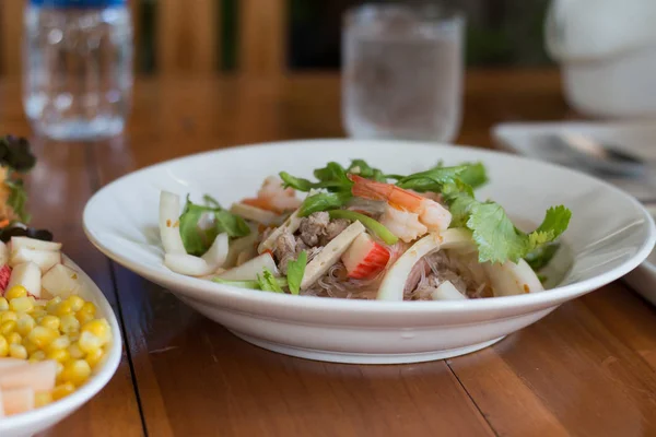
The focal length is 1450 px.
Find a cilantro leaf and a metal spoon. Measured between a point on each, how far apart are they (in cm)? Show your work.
Cilantro leaf: at (503, 228), depth ≈ 63.5 cm
Metal spoon: at (599, 155), depth ≈ 92.2 cm
Gap across the image ≈ 10.6 cm
Depth gap = 92.2 - 63.5 = 28.7 cm
Distance = √(gap across the image² + depth gap²) = √(10.6² + 28.7²) = 30.6 cm
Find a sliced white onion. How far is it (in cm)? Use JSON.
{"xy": [417, 255], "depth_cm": 62.2}
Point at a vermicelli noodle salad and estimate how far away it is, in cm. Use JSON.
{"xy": [363, 235], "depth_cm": 62.4}
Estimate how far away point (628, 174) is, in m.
0.894
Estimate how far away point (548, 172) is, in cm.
76.4
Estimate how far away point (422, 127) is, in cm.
100.2
